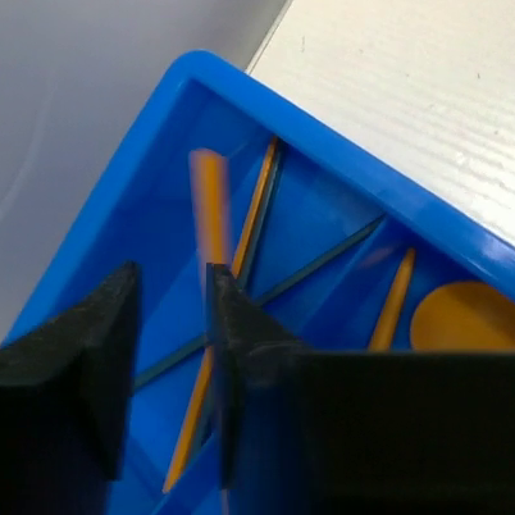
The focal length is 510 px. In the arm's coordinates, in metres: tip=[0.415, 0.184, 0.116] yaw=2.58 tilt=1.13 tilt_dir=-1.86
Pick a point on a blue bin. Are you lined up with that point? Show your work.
Blue bin: pixel (333, 190)
Going straight down, the gripper lands at: (289, 284)
Gap right in the image: about 0.022 m
Gap up in the image: about 0.041 m
Image right, in the arm's axes = (cos(yaw), sin(yaw)) = (cos(2.58), sin(2.58)) = (-0.846, 0.533)
Image up, in the arm's axes = (-sin(yaw), cos(yaw)) = (-0.533, -0.846)
Move = gap right * image right + gap up * image up = 0.022 * (-0.846, 0.533) + 0.041 * (-0.533, -0.846) = (-0.040, -0.023) m
Goal = tip + move = (0.415, 0.184) + (-0.040, -0.023) = (0.375, 0.161) m
Distance to move = sqrt((-0.040)^2 + (-0.023)^2) = 0.046 m
Lined up (within 0.02 m)? 0.046 >= 0.02, so no
